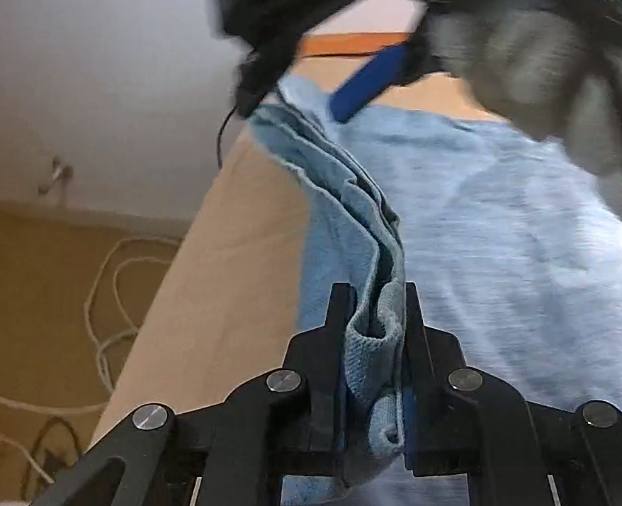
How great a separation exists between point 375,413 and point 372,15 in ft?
1.57

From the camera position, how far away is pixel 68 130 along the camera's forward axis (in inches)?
26.40

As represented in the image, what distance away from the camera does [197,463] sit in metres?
0.07

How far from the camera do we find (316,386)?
0.08m

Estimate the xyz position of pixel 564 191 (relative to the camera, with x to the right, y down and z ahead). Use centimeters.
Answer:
(15.5, -3.4, 23.3)

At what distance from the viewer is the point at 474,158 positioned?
0.27 m

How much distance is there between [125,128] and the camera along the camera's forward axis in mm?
645

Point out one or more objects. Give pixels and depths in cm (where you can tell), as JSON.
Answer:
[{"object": "pants", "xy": [522, 280]}, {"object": "peach-covered worktop", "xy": [241, 251], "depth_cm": 23.6}]

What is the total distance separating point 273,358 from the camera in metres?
0.19

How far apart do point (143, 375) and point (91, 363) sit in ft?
1.73

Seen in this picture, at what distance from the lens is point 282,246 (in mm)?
235

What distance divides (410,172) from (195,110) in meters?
0.43

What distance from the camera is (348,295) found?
0.366 feet

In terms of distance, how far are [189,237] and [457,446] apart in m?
0.21

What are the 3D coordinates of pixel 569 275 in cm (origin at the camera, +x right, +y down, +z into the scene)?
(13.0, 1.5, 19.5)

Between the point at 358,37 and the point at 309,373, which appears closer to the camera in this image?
the point at 309,373

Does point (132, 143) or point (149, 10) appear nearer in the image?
point (149, 10)

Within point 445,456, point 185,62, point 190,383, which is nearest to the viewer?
point 445,456
